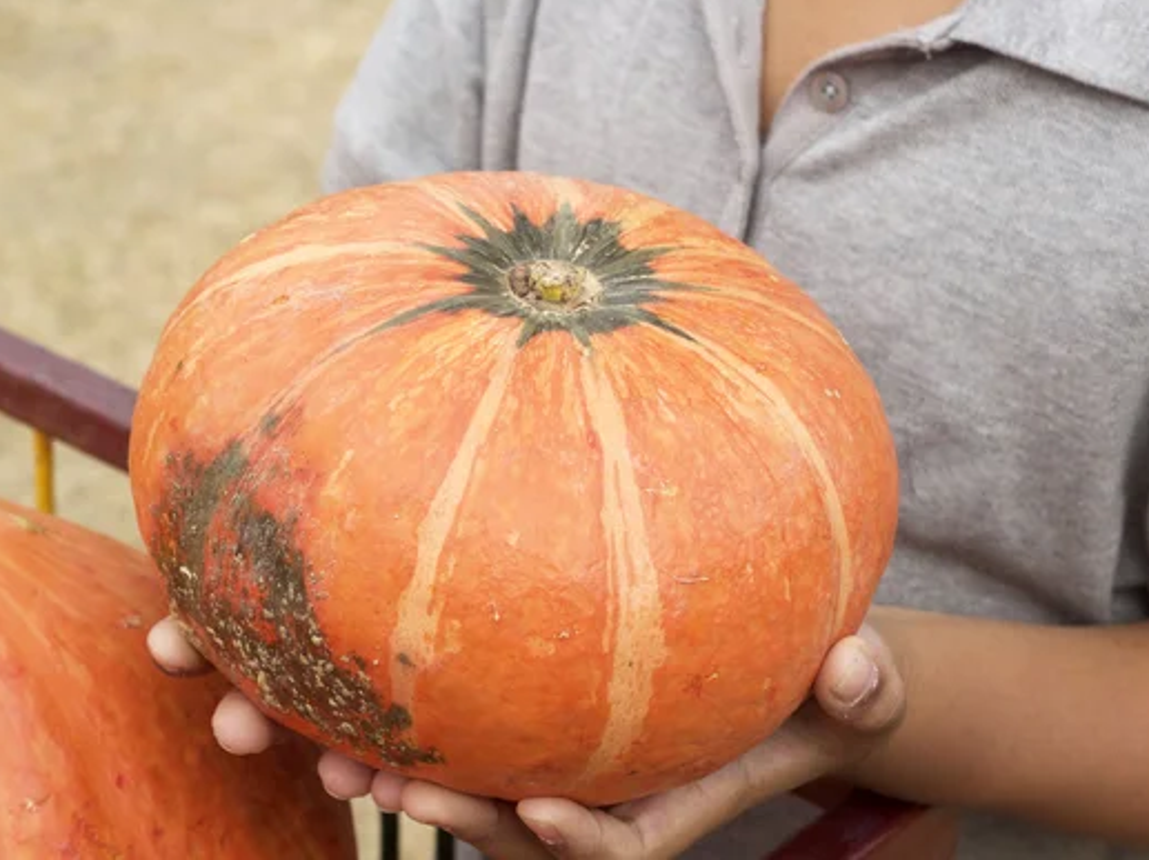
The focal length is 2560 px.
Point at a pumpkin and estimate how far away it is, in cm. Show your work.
Pixel: (512, 481)
Endpoints: (138, 414), (885, 547)
Size in pixels = √((885 - 138)² + (547 - 414)²) = 759 px
Real size ≈ 22.2 cm
Distance = focal length × real size / size in pixels = 2560 × 22.2 / 759 = 74.9 cm
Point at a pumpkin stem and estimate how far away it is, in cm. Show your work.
Pixel: (554, 285)
Endpoints: (507, 278), (603, 290)
Size in pixels = √((603 - 507)² + (290 - 278)²) = 97 px
Real size ≈ 2.9 cm
Distance = focal length × real size / size in pixels = 2560 × 2.9 / 97 = 76.5 cm
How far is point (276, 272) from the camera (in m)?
0.784
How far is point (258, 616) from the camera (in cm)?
74.4
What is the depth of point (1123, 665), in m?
0.934
